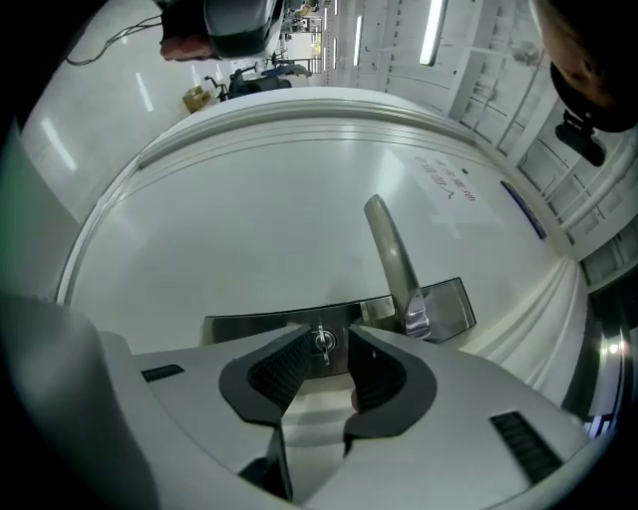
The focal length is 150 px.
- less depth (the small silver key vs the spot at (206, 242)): the small silver key
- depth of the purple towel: not in the image
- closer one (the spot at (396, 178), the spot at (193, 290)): the spot at (193, 290)
